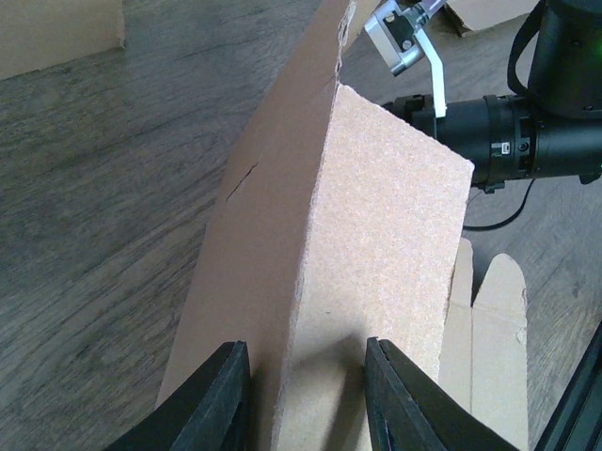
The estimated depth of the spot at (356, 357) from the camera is 9 centimetres.
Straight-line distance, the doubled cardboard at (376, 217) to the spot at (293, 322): 4 centimetres.
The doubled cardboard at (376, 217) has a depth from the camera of 10 centimetres.
